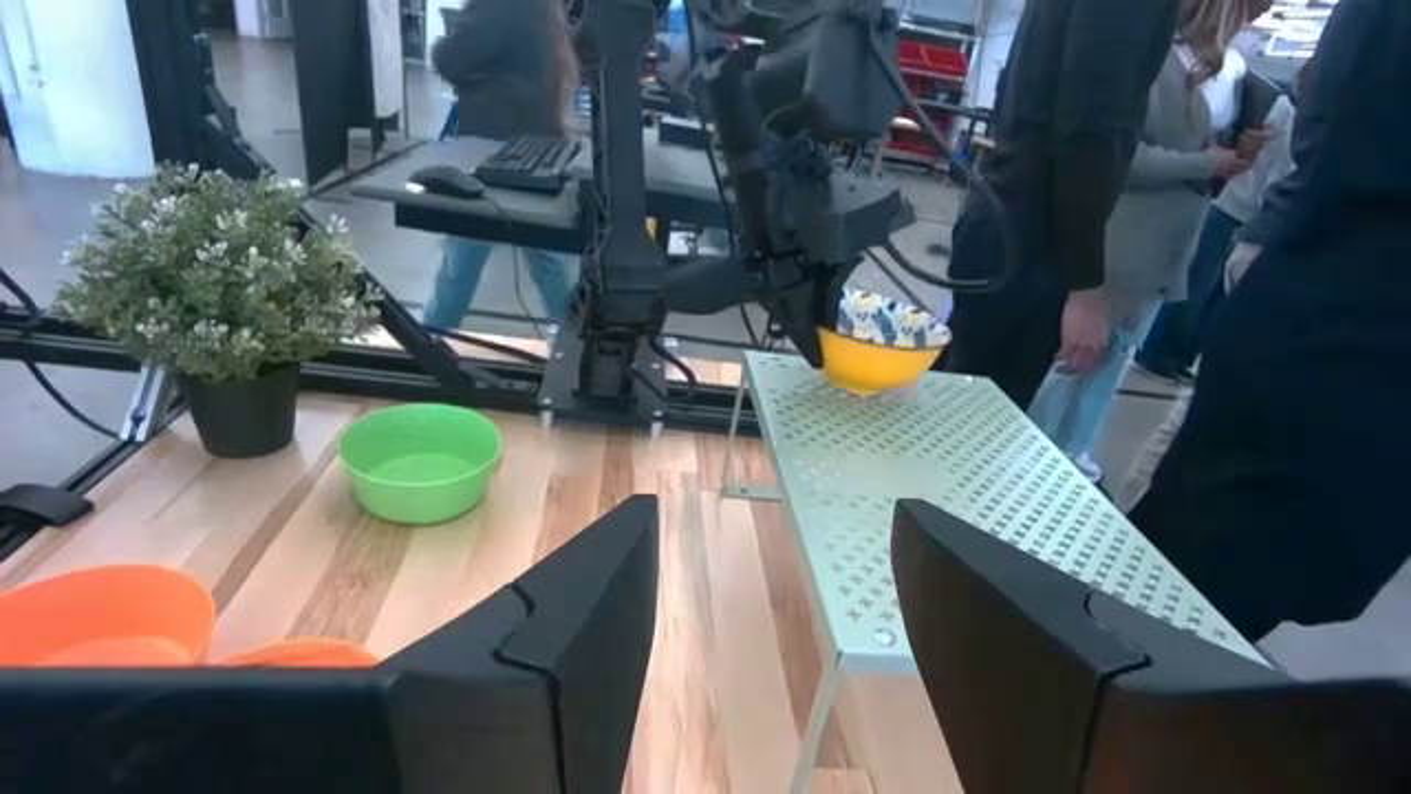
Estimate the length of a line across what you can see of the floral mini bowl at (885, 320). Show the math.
Actual size ≈ 7.8 cm
Edges: (828, 329), (929, 367)
Size in the image = √((929 - 828)² + (367 - 329)²) = 108 px
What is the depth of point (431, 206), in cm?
114.3
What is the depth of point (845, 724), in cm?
43.9
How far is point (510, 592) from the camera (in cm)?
7.3
